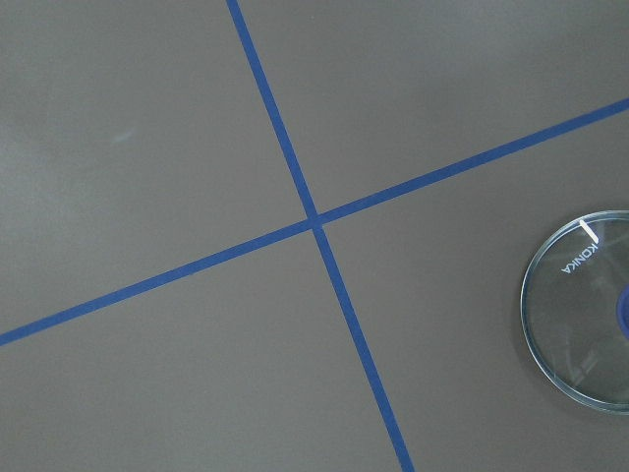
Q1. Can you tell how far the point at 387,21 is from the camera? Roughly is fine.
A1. 0.43 metres.

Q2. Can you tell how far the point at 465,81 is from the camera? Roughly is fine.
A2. 0.42 metres.

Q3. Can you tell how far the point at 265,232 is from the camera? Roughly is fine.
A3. 0.42 metres.

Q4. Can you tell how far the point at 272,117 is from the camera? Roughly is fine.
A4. 0.43 metres.

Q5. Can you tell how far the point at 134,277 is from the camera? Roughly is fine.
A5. 0.42 metres.

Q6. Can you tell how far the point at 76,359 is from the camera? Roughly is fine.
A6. 0.42 metres.

